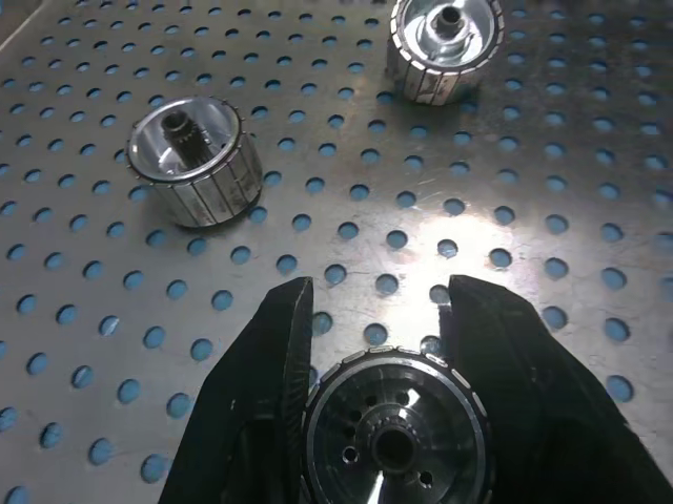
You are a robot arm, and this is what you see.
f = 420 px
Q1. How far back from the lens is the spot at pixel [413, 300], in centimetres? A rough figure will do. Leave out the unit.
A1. 12

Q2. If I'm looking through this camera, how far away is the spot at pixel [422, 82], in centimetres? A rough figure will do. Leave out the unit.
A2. 14

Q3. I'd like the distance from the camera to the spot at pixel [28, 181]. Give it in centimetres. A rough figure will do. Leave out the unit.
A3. 15

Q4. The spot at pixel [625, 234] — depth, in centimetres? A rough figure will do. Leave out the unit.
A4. 12

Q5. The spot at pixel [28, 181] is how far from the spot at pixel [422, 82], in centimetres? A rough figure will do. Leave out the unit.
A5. 15

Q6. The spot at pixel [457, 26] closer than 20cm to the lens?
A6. Yes.

